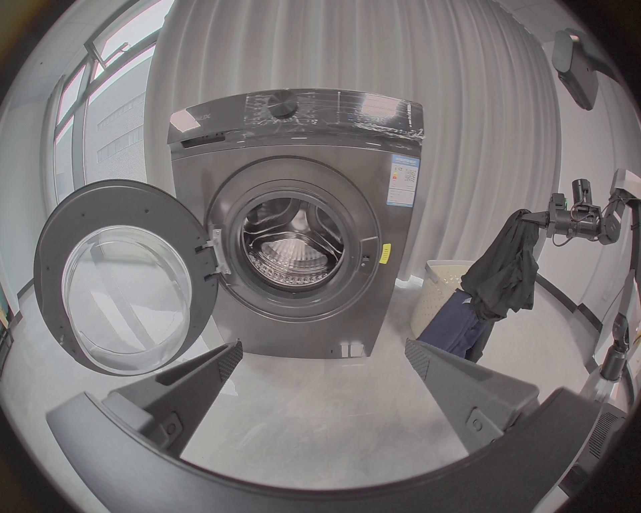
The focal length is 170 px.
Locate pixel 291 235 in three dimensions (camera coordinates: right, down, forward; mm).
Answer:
(-122, -84, 711)

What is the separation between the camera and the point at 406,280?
3.702ft

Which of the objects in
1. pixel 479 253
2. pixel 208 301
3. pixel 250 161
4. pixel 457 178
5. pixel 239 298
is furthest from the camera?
pixel 479 253

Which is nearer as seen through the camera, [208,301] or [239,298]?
[208,301]

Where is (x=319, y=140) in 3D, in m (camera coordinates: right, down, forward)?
(-0.002, -0.225, 0.300)

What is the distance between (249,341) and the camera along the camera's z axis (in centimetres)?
58.1

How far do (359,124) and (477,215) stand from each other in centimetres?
119.3

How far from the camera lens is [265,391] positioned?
0.50m

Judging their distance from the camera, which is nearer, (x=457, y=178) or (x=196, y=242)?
(x=196, y=242)

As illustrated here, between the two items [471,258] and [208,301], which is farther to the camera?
[471,258]

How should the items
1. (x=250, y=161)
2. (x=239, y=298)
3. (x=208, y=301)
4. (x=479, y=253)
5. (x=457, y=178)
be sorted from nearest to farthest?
1. (x=250, y=161)
2. (x=208, y=301)
3. (x=239, y=298)
4. (x=457, y=178)
5. (x=479, y=253)

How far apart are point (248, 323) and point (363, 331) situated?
0.39 metres

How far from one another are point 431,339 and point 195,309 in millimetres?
787

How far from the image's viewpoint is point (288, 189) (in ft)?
1.15

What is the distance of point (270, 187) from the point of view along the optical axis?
0.35 m

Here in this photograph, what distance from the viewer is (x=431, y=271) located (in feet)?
2.01

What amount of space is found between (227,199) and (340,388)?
2.275 feet

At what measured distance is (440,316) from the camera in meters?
0.52

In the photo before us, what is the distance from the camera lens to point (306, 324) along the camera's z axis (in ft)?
1.73

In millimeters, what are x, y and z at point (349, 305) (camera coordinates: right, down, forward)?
(83, 144, 490)

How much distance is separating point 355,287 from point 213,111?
1.798ft

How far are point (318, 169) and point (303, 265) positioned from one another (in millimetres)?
492

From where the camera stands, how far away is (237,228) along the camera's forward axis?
39.4cm
